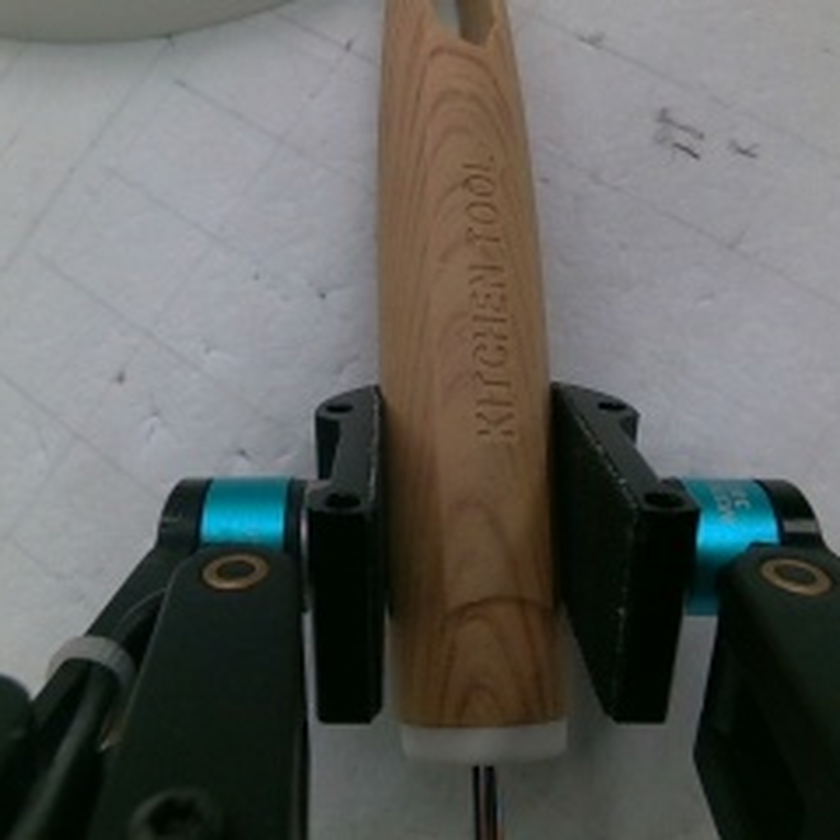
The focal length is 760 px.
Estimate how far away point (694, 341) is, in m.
0.11
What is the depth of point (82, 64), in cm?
13.7
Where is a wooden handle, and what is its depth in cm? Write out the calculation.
Pixel: (463, 365)
Edges: (382, 367), (542, 360)
Apparent span = sqrt((542 - 382)^2 + (367 - 360)^2) = 160 px
Actual span: about 1.9 cm
Distance = focal length * actual span / apparent span = 760 * 1.9 / 160 = 9.0 cm
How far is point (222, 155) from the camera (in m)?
0.13
